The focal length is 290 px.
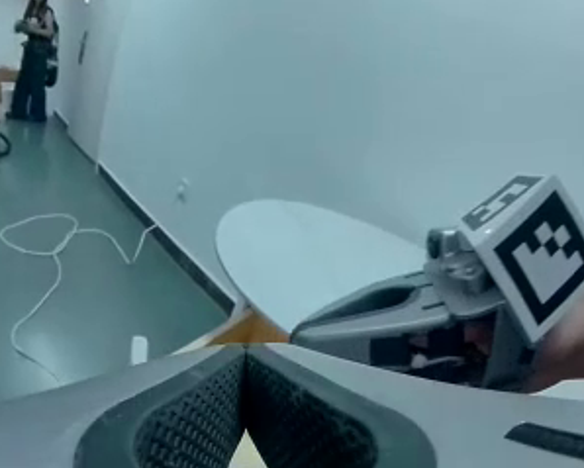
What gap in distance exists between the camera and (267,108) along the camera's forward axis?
1.086 meters

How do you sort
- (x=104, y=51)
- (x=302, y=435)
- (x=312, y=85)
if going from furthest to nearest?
(x=104, y=51) → (x=312, y=85) → (x=302, y=435)

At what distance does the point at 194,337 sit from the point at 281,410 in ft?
4.062

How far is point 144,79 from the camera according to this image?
1.546m

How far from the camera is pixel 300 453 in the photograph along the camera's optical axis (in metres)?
0.078

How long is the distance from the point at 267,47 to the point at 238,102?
25.9 centimetres

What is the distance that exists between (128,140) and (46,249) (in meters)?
0.928

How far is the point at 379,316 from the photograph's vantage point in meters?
0.193

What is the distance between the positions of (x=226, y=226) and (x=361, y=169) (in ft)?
1.821

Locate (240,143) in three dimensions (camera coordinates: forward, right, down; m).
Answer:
(1.194, -0.213, -0.380)

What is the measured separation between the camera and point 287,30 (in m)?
0.977

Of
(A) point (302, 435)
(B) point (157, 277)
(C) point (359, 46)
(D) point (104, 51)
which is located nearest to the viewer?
(A) point (302, 435)

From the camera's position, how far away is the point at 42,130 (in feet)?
7.773

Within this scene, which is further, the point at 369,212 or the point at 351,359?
the point at 369,212

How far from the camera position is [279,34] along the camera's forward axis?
0.998 metres

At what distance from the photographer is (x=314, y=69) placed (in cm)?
95.4

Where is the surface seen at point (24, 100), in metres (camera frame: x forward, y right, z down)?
(2.350, -3.049, -1.506)

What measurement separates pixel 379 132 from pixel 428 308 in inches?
31.76

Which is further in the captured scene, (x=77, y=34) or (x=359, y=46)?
(x=77, y=34)

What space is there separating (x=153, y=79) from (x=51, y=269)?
121.5cm

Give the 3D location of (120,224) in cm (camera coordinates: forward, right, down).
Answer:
(163.1, -104.9, -4.4)

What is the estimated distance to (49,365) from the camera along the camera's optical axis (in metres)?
0.785
